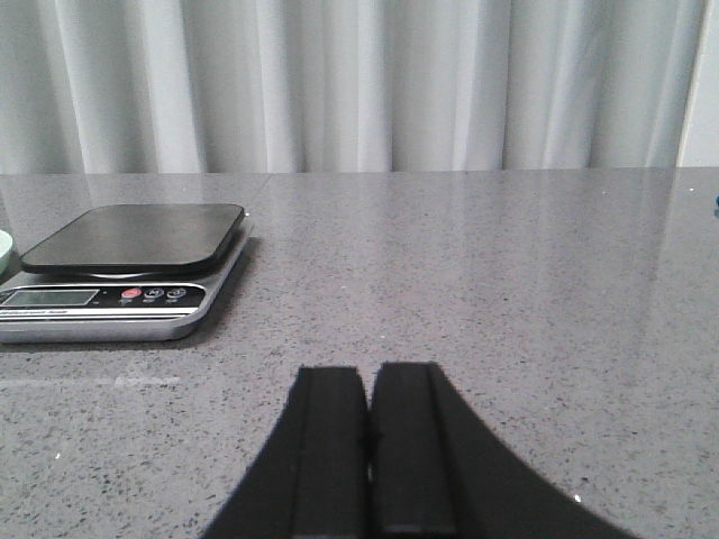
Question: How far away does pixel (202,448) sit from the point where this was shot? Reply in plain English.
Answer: The distance from the camera to pixel (202,448) is 26 centimetres.

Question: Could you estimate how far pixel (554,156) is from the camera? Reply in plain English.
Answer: By my estimate, pixel (554,156) is 77 centimetres from the camera.

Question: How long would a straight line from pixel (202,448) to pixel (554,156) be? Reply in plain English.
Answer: The Euclidean distance from pixel (202,448) to pixel (554,156) measures 66 centimetres.

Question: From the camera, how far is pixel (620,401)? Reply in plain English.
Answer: Pixel (620,401) is at a depth of 28 centimetres.

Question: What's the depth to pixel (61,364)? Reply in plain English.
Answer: Relative to the camera, pixel (61,364) sits at a depth of 33 centimetres.

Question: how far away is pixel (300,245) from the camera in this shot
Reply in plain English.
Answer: From where the picture was taken, pixel (300,245) is about 51 centimetres away.

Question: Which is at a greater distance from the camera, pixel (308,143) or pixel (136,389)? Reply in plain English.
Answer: Looking at pixel (308,143) and pixel (136,389), the one further back is pixel (308,143).

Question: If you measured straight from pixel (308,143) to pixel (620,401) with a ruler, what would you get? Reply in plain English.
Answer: A straight line from pixel (308,143) to pixel (620,401) would be 59 centimetres long.

